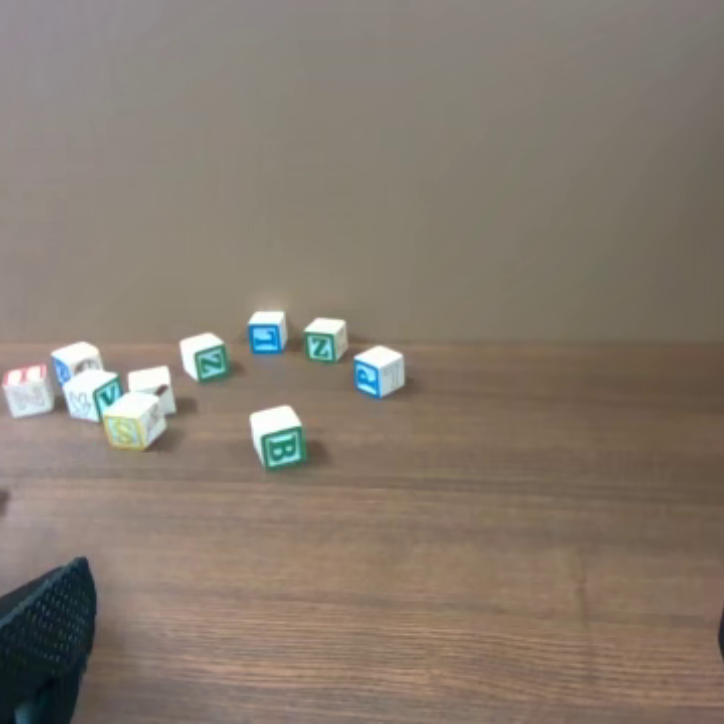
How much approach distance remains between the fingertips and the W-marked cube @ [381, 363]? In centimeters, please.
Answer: Roughly 40.7 cm.
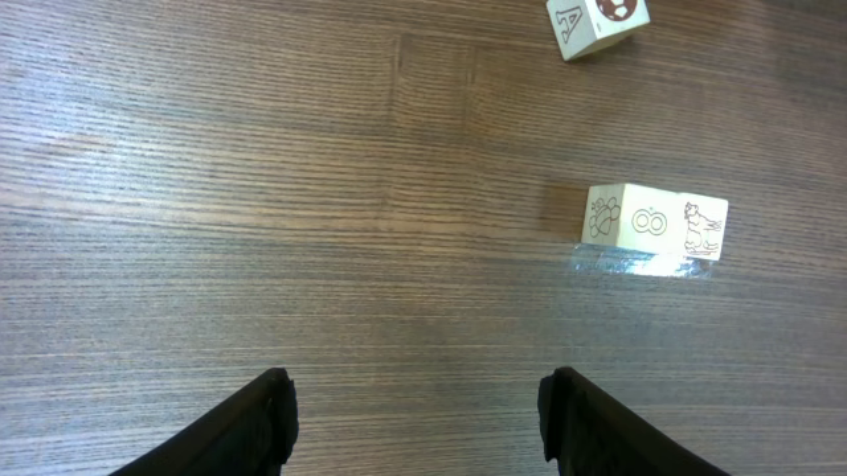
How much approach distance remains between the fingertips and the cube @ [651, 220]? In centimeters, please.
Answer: Roughly 11.3 cm.
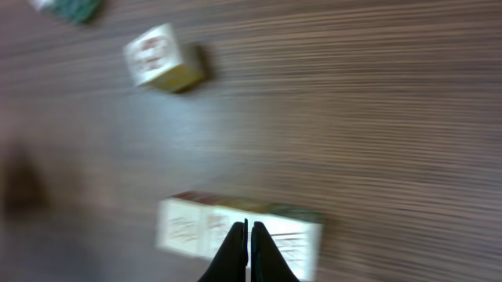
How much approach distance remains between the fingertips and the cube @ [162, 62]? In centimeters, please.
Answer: Roughly 8.8 cm.
